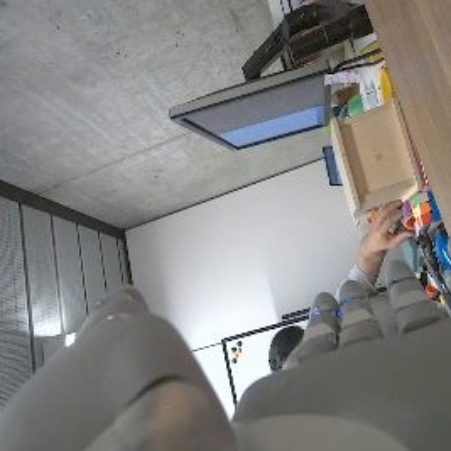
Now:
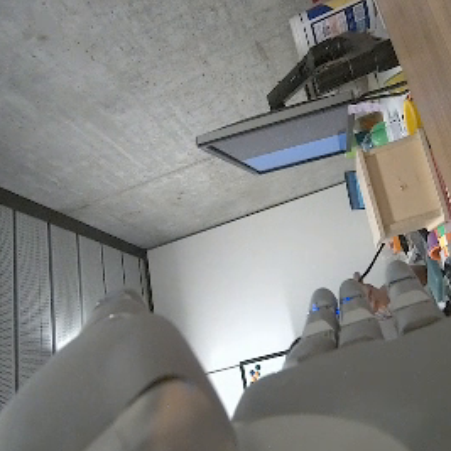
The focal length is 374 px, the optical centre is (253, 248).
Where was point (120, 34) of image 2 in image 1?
[87, 1]
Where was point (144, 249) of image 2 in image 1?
[122, 229]
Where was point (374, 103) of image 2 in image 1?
[350, 74]
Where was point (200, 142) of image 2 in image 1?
[173, 115]
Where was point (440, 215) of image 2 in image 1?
[413, 184]
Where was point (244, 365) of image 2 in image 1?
[226, 342]
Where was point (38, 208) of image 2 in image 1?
[7, 188]
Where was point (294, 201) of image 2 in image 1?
[274, 178]
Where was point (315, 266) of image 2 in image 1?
[294, 243]
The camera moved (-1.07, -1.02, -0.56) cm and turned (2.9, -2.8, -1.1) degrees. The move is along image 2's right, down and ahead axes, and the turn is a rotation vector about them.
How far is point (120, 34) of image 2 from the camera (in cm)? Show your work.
Match in image 1: (87, 1)
Lens distortion: small, but non-square pixels can throw off triangulation
Depth ≈ 113.1 cm
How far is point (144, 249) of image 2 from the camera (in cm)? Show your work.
Match in image 1: (122, 229)
Lens distortion: small
Without the rotation = (122, 229) rotated by (-2.9, 2.8, 1.1) degrees = (143, 246)
Disparity in y = 246 - 249 = -3 px, too small to triangulate
Depth ≈ 267.5 cm
